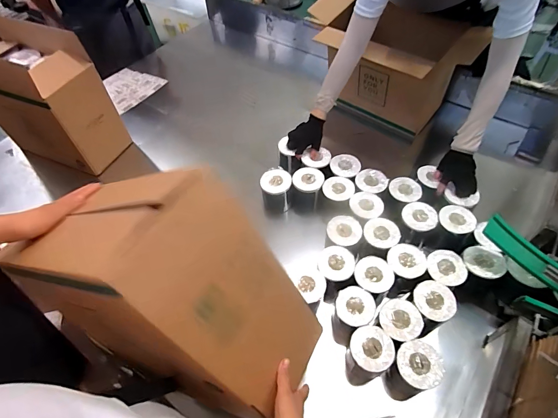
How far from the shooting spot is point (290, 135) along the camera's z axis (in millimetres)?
1070

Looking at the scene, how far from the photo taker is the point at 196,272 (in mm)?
440

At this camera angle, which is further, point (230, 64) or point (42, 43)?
point (230, 64)

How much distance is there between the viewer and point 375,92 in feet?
3.797

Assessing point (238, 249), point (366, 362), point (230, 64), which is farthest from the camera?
point (230, 64)

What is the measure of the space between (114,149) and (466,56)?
1186mm

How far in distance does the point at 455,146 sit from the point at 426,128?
0.366m

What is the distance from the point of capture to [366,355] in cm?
70.7

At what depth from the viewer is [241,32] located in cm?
175.4

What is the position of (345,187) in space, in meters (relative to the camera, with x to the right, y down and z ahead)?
(0.193, -0.062, 0.964)

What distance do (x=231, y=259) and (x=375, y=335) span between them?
1.407 ft

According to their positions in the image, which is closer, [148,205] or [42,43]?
[148,205]

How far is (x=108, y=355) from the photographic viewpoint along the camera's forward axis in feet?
2.303

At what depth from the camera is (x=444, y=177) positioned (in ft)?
3.087

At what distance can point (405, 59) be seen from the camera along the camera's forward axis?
95.4 centimetres

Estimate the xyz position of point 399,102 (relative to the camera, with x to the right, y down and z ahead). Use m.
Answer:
(0.414, -0.365, 1.137)

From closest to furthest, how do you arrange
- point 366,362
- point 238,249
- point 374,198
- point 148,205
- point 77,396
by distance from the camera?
point 77,396
point 148,205
point 238,249
point 366,362
point 374,198

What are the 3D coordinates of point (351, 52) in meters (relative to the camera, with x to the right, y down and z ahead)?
(0.215, -0.462, 0.978)

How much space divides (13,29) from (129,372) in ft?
3.615

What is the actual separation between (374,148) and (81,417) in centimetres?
118.4

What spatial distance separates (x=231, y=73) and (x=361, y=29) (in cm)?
109.1

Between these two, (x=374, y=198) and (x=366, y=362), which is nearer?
(x=366, y=362)

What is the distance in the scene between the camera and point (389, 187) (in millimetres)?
957
